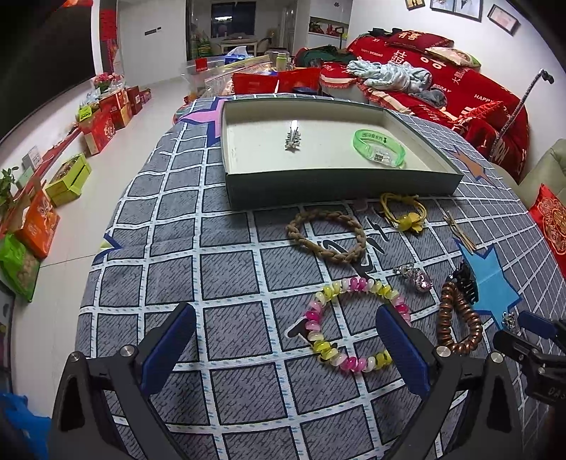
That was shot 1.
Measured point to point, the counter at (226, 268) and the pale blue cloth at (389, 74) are 1732 millimeters apart.
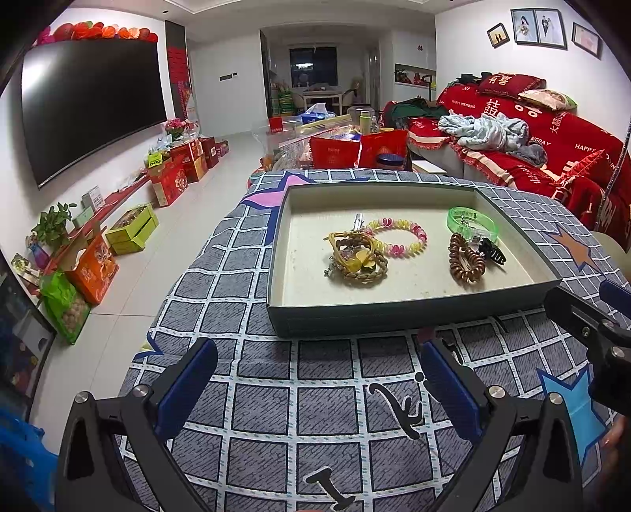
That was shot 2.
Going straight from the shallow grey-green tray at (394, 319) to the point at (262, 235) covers 190 millimeters.
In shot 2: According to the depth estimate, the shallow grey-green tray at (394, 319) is 167 millimeters from the camera.
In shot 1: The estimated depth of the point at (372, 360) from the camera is 107 millimeters.
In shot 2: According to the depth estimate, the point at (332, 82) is 4352 millimeters from the camera.
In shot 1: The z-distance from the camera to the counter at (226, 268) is 145 millimeters.
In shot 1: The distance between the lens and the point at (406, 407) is 91 millimeters.
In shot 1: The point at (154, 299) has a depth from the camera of 125 millimeters.
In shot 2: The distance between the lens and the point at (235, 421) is 130 millimeters.
